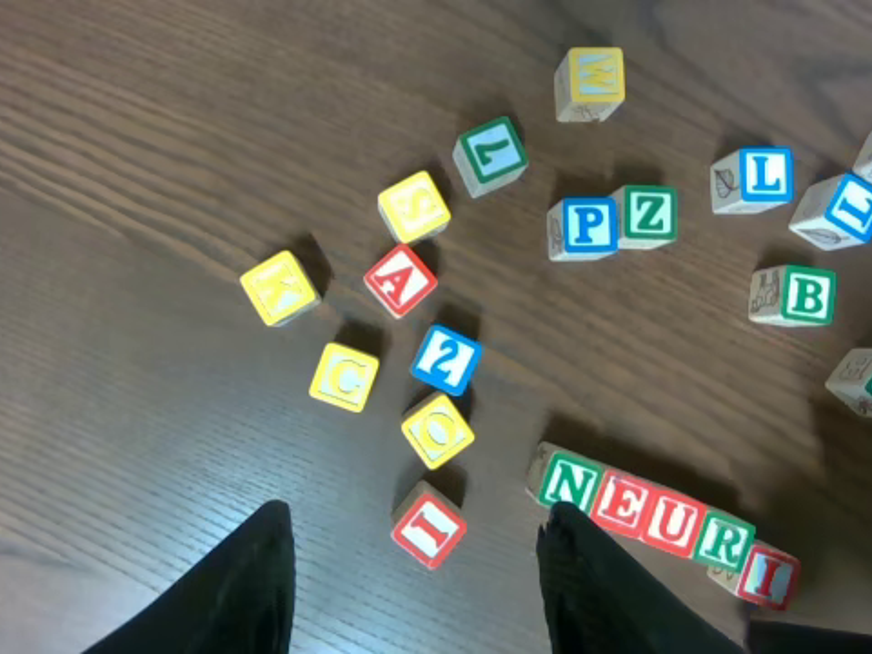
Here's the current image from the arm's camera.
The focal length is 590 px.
> Of the yellow cube at (435,427) or the yellow block at (277,284), which would a left-moving sweep hit last?
the yellow block
> Moving leftward in the image from the yellow cube at (435,427), is the gripper heading toward or away from the yellow block at (277,284)?
toward
> Sweeping your gaze up the frame from its lower edge, which would you notice first, the yellow block at (277,284) or the yellow cube at (435,427)?
the yellow cube
